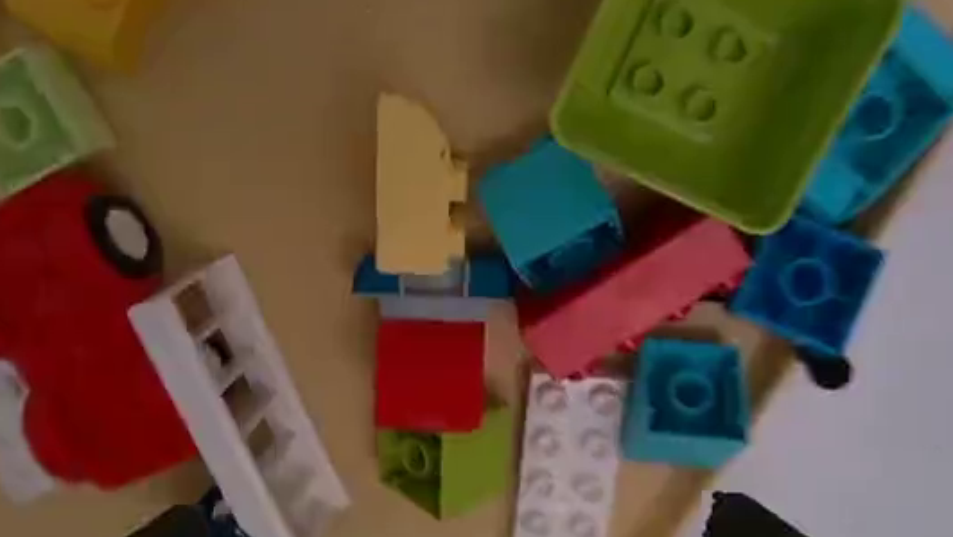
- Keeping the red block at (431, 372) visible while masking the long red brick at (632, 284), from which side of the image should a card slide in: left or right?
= right
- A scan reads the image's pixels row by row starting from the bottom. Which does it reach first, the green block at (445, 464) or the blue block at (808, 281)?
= the green block
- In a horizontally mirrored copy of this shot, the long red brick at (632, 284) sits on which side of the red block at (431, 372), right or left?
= left
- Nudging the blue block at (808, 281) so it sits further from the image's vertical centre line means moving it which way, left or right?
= right
